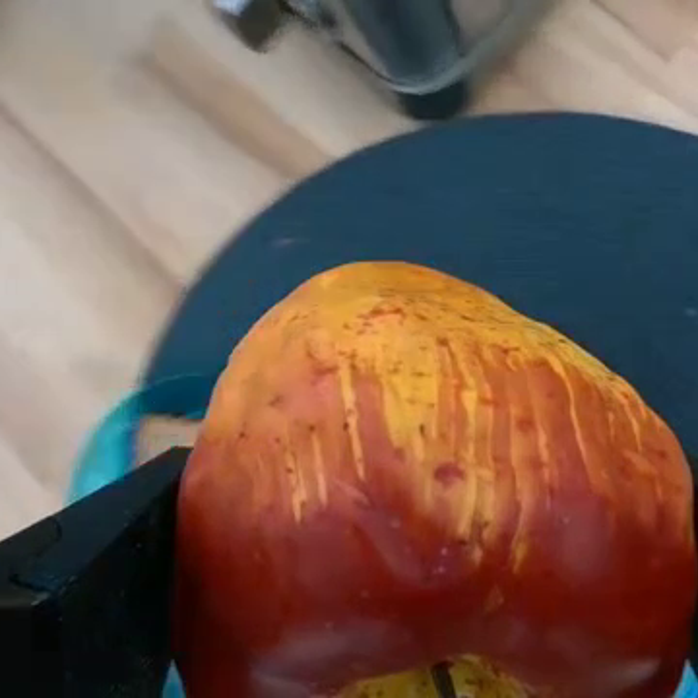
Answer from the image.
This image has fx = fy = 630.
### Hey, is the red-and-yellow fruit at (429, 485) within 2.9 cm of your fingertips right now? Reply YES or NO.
NO

